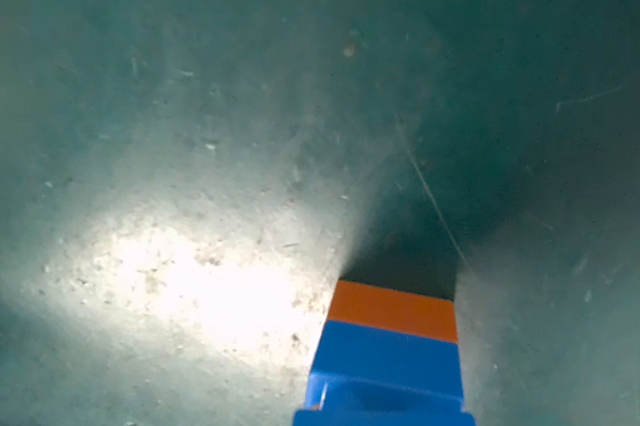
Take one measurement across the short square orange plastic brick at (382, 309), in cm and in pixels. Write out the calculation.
Actual size ~ 3.2 cm
Edges: (332, 300), (455, 322)
Size in the image = sqrt((455 - 332)**2 + (322 - 300)**2) = 125 px
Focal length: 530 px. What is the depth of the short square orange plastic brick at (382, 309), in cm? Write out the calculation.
Depth = focal length * actual size / size in the image = 530 * 3.2 / 125 = 13.6 cm
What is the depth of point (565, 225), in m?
0.133
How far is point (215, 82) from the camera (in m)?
0.129
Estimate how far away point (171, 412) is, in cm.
16.5
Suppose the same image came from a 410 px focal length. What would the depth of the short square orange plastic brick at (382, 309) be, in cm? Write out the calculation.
Depth = focal length * actual size / size in the image = 410 * 3.2 / 125 = 10.5 cm
